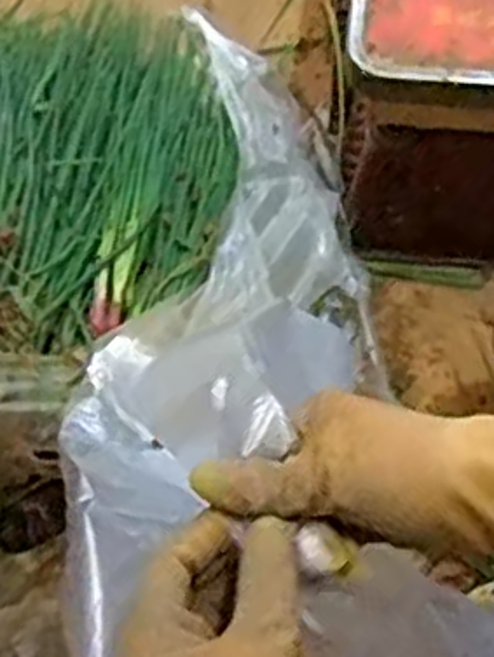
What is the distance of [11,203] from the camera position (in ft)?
2.317

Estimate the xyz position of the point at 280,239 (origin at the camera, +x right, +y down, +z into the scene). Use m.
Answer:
(0.026, -0.071, 0.783)

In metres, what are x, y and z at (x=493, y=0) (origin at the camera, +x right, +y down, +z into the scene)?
(0.191, -0.255, 0.752)

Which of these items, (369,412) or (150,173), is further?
(150,173)

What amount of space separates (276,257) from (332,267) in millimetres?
56

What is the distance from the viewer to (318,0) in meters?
1.046

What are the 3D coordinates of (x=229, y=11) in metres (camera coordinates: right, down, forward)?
(-0.019, -0.349, 1.066)

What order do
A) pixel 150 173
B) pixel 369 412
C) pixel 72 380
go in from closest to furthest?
pixel 369 412
pixel 72 380
pixel 150 173

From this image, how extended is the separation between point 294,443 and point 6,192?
38.9 cm

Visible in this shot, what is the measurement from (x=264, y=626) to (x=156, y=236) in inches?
18.17

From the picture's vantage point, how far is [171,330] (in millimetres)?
690

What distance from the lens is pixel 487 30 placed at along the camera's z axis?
2.444 ft

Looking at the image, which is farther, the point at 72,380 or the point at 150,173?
the point at 150,173

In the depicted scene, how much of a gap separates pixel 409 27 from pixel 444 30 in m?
0.027

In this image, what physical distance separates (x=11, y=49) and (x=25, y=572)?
426 millimetres

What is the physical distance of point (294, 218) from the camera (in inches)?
31.50

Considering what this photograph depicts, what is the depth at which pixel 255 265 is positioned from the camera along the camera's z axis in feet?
2.300

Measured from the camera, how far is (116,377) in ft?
2.178

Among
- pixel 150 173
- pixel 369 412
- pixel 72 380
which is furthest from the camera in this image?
pixel 150 173

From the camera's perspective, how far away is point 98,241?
2.399ft

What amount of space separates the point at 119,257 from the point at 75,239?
39mm

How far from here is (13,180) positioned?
2.350 feet
